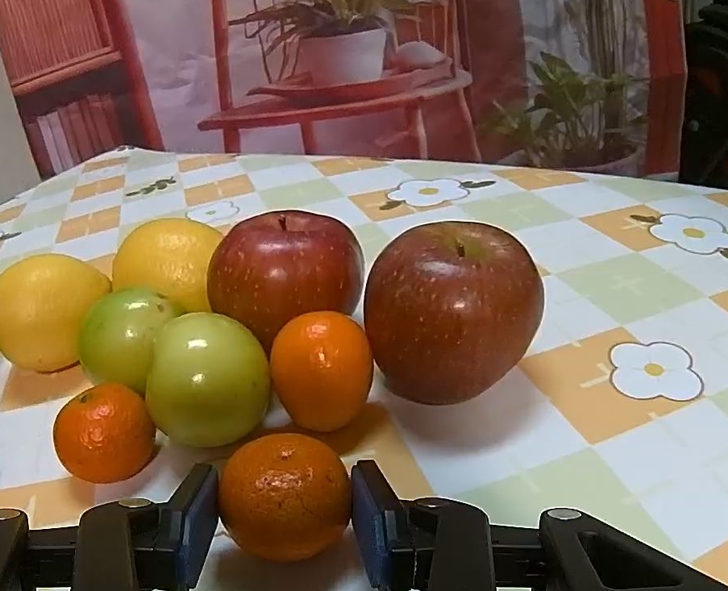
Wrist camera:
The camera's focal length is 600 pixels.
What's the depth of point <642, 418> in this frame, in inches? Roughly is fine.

8 in

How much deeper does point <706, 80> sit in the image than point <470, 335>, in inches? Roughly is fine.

35 in

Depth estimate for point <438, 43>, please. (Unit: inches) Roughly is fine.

37 in

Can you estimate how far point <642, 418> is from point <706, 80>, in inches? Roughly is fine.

48 in

